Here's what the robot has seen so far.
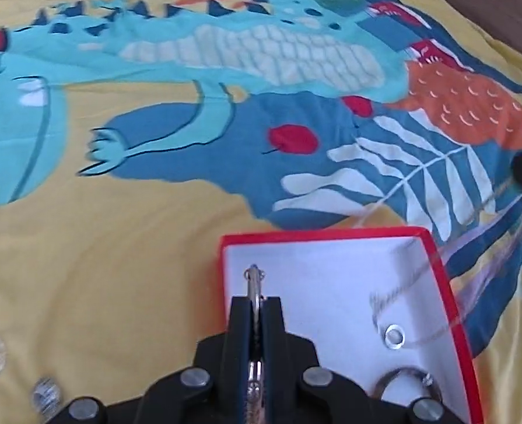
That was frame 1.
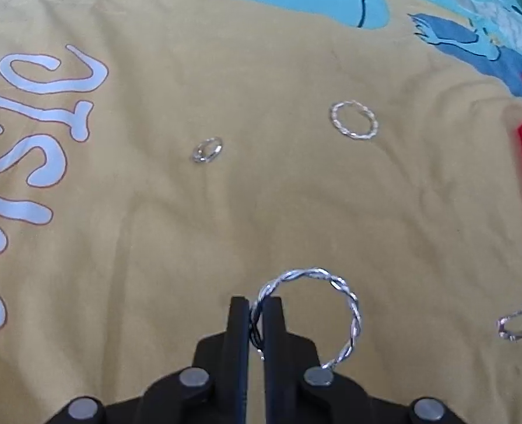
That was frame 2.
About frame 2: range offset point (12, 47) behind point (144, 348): 88 millimetres
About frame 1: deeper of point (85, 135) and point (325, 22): Point (325, 22)
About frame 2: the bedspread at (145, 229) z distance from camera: 197 millimetres
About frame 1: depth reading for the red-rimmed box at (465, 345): 267 millimetres
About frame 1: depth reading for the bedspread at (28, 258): 270 millimetres
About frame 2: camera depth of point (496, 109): 332 millimetres
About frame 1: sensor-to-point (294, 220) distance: 339 millimetres
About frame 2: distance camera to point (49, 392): 137 millimetres
